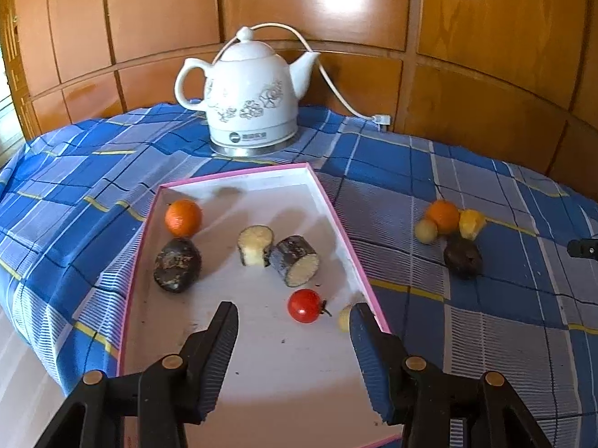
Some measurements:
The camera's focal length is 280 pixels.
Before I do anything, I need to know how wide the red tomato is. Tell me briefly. Roughly 2.5 centimetres.
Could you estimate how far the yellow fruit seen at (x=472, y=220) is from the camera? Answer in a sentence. It's 25.5 centimetres away.
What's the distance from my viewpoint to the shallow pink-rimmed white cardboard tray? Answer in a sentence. Its depth is about 16.2 centimetres.
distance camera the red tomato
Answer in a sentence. It's about 19.8 centimetres away.
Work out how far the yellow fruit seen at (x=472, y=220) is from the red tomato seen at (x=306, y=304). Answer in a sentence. I get 20.3 centimetres.
